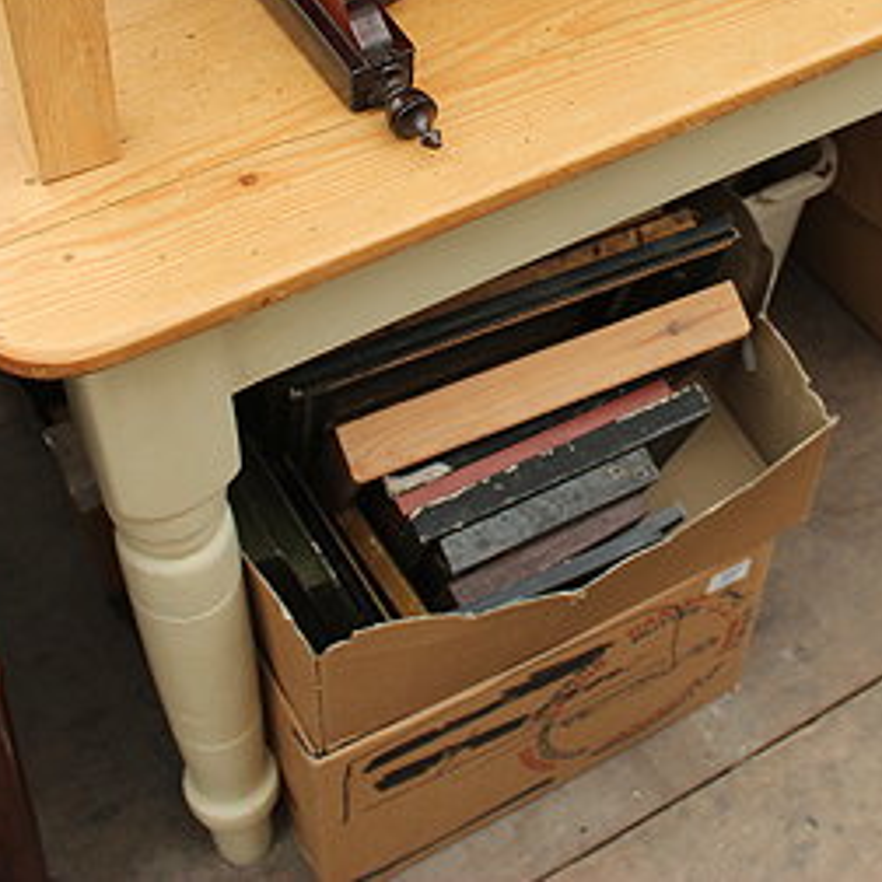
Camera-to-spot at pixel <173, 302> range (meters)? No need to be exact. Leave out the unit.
1.7

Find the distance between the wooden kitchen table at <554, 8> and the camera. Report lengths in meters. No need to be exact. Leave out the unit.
1.9

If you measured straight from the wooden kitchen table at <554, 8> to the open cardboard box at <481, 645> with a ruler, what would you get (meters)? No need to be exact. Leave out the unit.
0.5

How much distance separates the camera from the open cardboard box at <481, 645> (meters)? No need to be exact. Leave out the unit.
2.1

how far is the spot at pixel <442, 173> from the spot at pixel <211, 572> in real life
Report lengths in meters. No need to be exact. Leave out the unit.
0.4

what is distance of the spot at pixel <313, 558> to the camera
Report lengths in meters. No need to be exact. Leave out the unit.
2.2

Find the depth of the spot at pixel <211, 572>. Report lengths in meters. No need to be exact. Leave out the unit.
2.0

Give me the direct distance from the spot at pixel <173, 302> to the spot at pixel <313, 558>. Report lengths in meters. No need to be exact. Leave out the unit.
0.6

